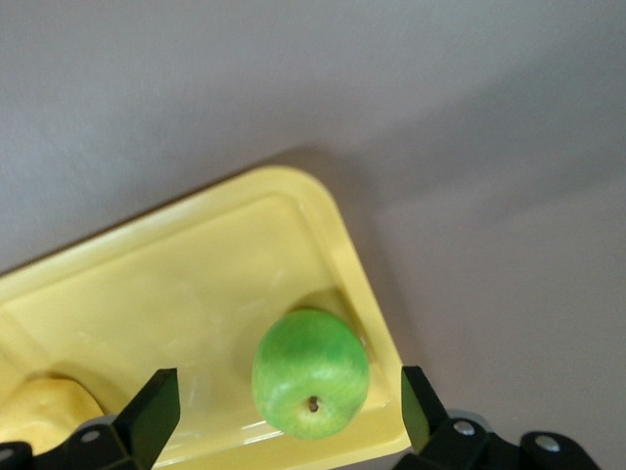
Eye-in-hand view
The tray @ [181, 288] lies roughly 14.9cm from the fingertips.
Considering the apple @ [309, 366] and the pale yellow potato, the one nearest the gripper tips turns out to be the apple.
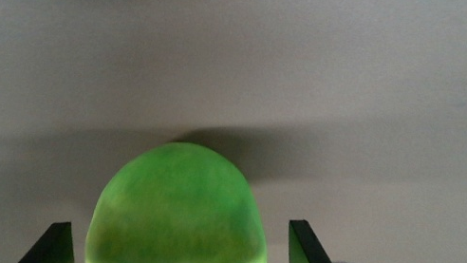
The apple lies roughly 2.6cm from the fingertips.
